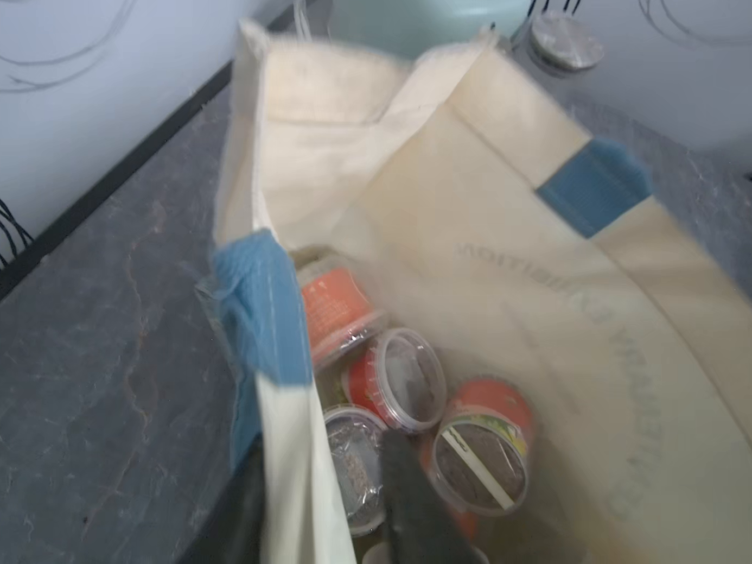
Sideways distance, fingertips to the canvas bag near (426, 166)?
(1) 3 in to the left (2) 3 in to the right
2
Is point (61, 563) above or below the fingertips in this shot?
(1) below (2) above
1
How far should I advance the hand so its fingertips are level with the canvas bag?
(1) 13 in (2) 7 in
2
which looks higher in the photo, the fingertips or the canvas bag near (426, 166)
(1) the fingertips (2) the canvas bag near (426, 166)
2
